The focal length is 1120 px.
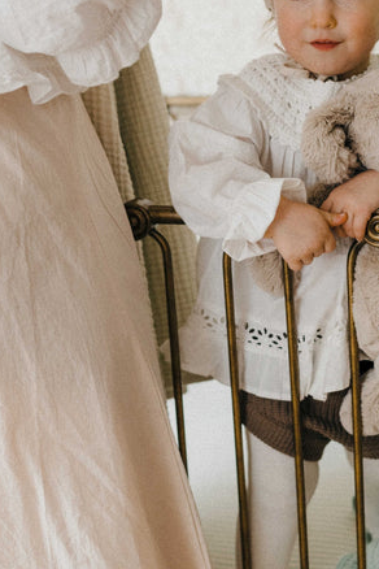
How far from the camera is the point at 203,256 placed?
118 centimetres

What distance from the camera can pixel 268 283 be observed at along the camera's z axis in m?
1.11

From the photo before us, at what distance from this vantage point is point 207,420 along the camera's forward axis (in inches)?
65.2

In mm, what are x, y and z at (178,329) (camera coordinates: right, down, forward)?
(-12, 48, 1230)

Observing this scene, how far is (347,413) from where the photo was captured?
114 cm

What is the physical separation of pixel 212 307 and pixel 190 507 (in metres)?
0.22

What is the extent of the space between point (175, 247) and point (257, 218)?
0.79 ft

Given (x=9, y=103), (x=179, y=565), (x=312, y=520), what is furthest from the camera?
(x=312, y=520)

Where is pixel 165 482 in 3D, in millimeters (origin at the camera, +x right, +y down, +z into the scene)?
(-22, 187, 1074)

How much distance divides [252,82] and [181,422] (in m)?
0.36

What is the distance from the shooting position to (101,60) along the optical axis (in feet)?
2.86

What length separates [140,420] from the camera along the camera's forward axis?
3.45 ft

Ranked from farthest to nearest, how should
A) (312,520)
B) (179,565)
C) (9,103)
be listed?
(312,520)
(179,565)
(9,103)

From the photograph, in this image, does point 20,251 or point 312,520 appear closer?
point 20,251

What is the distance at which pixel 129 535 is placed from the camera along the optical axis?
99 centimetres

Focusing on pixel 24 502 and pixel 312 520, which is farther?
pixel 312 520

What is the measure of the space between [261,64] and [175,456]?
415mm

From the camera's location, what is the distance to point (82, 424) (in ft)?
3.18

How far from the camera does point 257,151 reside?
114cm

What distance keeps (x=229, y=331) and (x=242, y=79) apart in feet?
0.86

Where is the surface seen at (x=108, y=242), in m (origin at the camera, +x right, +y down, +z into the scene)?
(-0.07, -0.04, 1.03)

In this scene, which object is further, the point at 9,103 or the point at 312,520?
the point at 312,520

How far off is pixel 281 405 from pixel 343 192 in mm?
257
